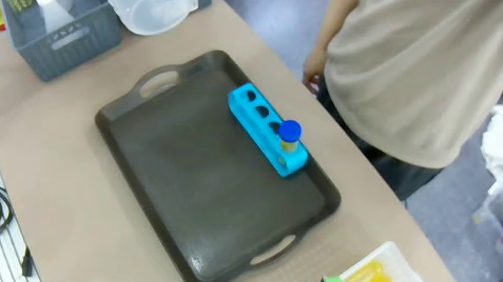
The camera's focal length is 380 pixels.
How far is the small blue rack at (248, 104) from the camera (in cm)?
64.9
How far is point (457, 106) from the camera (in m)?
0.511
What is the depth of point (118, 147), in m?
0.679
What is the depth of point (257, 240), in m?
0.604
